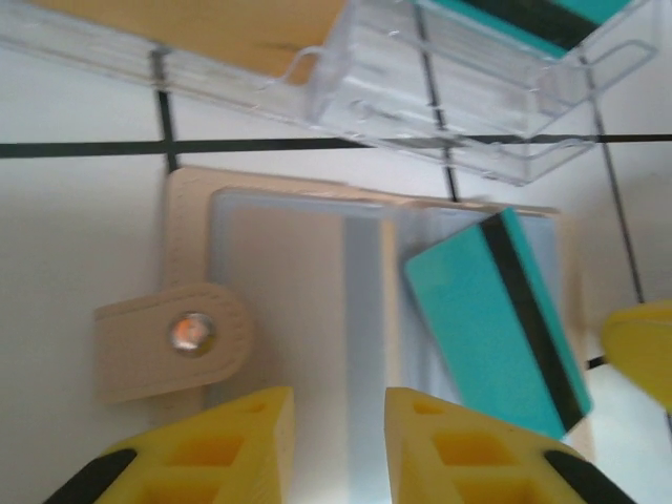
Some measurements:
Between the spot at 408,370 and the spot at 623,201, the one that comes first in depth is the spot at 408,370.
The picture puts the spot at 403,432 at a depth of 3 inches.
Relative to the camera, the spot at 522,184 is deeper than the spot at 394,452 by 4 inches.
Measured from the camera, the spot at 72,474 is 4 inches away.
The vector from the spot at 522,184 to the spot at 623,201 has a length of 3 inches.
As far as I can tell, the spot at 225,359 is 4 inches from the camera.
